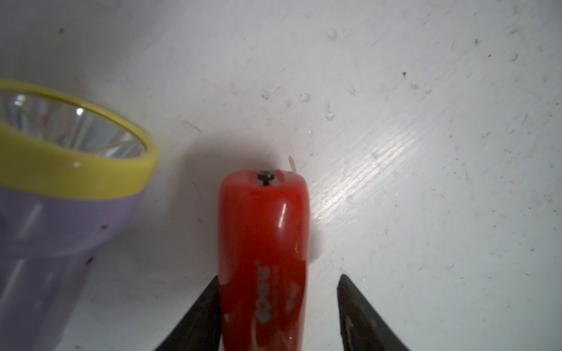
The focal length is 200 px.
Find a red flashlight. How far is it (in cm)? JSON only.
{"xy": [263, 231], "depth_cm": 6.7}
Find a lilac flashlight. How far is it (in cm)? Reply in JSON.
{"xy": [60, 212], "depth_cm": 4.9}
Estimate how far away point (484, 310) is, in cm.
14.0
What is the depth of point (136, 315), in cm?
10.3
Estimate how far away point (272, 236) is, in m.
0.07
